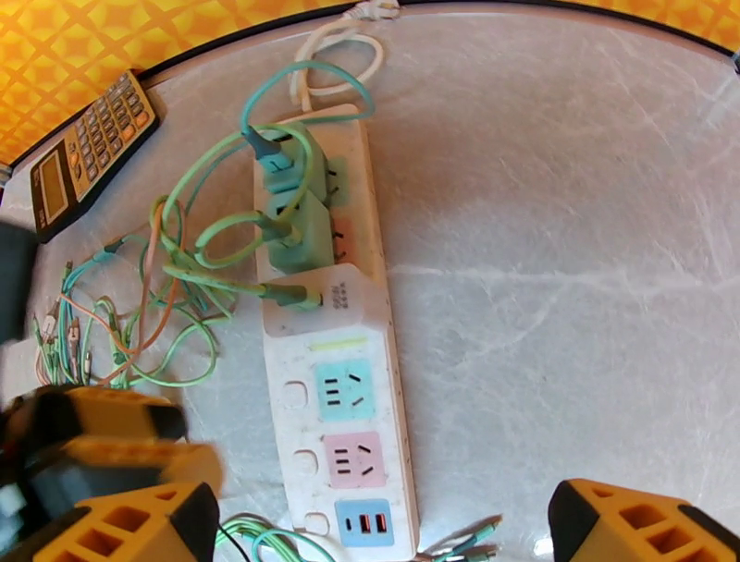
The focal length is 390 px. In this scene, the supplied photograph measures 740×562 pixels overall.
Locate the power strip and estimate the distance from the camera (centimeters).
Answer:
(338, 370), 22.4 centimeters

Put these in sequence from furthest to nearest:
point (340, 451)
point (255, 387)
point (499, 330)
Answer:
point (255, 387) → point (499, 330) → point (340, 451)

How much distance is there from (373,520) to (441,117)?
0.28 m

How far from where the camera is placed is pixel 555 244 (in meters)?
0.24

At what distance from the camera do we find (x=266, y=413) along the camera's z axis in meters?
0.26

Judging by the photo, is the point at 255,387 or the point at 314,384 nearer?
the point at 314,384

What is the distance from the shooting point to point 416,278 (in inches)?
9.97

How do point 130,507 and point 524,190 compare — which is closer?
point 130,507

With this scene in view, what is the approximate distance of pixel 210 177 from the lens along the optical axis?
288mm

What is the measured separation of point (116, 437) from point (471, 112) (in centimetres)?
30.6

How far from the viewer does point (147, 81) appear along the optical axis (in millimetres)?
341

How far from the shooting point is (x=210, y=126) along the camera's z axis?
29.5 cm

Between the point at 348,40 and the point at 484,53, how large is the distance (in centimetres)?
11.9

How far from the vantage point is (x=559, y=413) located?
0.754 feet

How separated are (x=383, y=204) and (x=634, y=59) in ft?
0.92

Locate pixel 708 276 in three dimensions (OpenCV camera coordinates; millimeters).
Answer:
(255, -20, 218)

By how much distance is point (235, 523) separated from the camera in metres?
0.26

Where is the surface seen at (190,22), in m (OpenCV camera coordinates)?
(-0.201, -0.292, 0.281)
